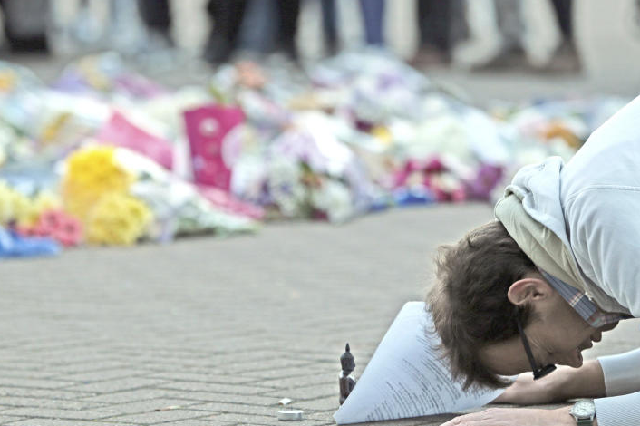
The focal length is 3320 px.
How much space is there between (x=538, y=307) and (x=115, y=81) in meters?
16.4

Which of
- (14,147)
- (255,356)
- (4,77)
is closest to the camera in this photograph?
(255,356)

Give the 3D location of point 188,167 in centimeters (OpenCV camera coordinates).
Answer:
(-70, -24, 1748)

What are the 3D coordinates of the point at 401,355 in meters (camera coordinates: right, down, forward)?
(0.20, 0.36, 8.26)

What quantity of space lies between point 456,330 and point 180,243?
28.4ft

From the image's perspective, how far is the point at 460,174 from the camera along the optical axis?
1842 centimetres

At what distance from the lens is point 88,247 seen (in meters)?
15.6

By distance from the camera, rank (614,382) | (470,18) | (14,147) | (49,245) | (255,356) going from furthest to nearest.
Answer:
1. (470,18)
2. (14,147)
3. (49,245)
4. (255,356)
5. (614,382)

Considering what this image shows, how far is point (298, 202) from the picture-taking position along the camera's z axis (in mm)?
17203

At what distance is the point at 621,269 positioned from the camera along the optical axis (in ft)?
21.8

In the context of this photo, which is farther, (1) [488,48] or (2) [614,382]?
(1) [488,48]

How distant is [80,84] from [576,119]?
4.08m

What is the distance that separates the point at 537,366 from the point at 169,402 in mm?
1854

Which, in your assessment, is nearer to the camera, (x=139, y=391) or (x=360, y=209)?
(x=139, y=391)

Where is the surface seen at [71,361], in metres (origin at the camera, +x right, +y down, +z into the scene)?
(-0.76, 0.45, 10.11)

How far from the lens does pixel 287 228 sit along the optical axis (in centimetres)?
1694

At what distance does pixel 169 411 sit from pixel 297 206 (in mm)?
8646

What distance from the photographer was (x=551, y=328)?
23.4 feet

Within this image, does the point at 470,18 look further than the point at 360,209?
Yes

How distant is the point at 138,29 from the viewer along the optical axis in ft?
111

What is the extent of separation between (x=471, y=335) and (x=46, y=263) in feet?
24.7

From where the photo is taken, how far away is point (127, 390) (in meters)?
9.20

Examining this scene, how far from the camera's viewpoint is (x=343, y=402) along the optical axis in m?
8.38
